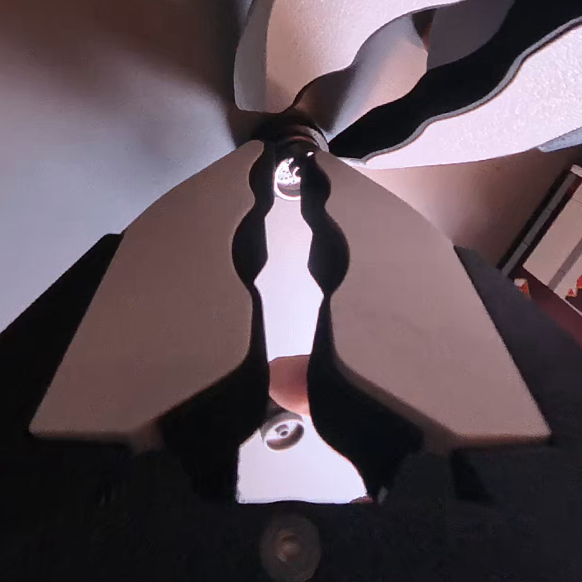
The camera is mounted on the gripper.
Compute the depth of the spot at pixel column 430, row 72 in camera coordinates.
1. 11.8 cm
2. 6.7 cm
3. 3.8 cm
1
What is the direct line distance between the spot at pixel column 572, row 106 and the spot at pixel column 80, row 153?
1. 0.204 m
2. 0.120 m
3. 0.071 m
2
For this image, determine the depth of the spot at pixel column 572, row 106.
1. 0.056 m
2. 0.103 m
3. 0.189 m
2
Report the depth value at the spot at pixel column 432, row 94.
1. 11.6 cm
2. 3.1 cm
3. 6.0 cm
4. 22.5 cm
1
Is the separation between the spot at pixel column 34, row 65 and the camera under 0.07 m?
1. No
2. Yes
1
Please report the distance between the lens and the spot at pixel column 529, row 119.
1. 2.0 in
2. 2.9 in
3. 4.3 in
3
